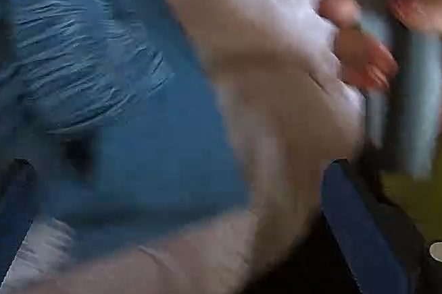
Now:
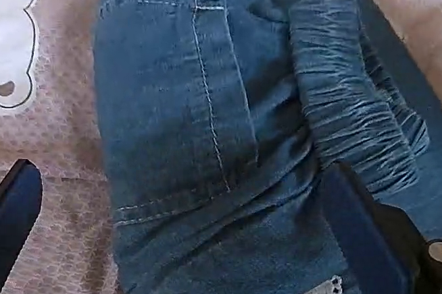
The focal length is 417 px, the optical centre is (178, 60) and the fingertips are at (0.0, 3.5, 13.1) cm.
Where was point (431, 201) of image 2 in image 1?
[176, 147]
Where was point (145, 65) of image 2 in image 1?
out of view
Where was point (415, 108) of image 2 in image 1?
[155, 43]
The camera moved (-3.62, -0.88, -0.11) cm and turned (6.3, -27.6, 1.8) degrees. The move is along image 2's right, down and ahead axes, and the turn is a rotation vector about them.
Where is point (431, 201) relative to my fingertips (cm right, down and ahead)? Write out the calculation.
Match in image 1: (176, 147)
Lens distortion: too large to triangulate
Depth by eye ≈ 18.1 cm
Right of the camera ≈ 13.4 cm
Down from the camera ≈ 7.5 cm
From the fingertips = (right, down, depth) - fingertips = (13.4, 7.5, 18.1) - (0.0, 3.5, 13.1) = (13.4, 4.0, 5.0) cm
Is that point where the fingertips would close? no
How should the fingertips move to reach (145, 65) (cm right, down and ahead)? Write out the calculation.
Match in image 1: out of view, so can't triangulate
Depth by eye ≈ 16.8 cm
Right of the camera = (x - centre x) · depth / focal length = (145 - 178) · 16.8 / 417 = -1.3 cm
Down from the camera = (y - centre y) · depth / focal length = (65 - 60) · 16.8 / 417 = 0.2 cm
From the fingertips = (right, down, depth) - fingertips = (-1.3, 0.2, 16.8) - (0.0, 3.5, 13.1) = (-1.3, -3.3, 3.7) cm
Is that point where the fingertips would close? no
